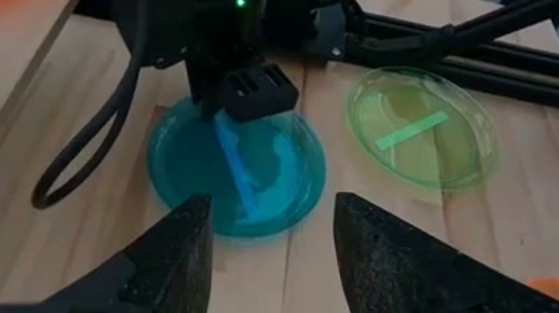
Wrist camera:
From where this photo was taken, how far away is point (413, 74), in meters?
0.544 meters.
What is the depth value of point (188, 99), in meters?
0.454 meters.
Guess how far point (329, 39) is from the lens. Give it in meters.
0.510 meters.
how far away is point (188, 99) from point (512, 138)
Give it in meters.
0.339 meters.
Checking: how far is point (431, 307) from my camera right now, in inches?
2.7 inches.
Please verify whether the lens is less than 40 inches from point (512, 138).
Yes.
